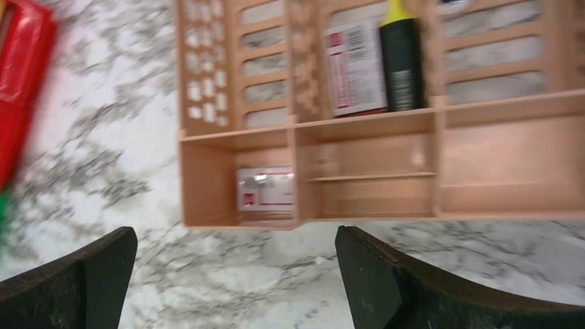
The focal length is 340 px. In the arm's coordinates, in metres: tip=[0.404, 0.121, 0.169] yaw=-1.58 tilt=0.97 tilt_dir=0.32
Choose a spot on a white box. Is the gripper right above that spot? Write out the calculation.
White box: pixel (353, 38)
Where the gripper would land: (298, 220)
Offset right in the image ≈ 0.032 m
Offset up in the image ≈ 0.138 m
Image right, in the arm's axes = (cos(yaw), sin(yaw)) = (cos(-1.58), sin(-1.58)) = (-0.009, -1.000)
Image up, in the arm's axes = (-sin(yaw), cos(yaw)) = (1.000, -0.009)
Move = offset right × image right + offset up × image up = 0.032 × (-0.009, -1.000) + 0.138 × (1.000, -0.009) = (0.138, -0.033) m
Goal = tip + move = (0.404, 0.121) + (0.138, -0.033) = (0.542, 0.088) m
Distance to move = √(0.138² + (-0.033)²) = 0.142 m
Lined up (within 0.02 m)? 0.142 ≥ 0.02, so no
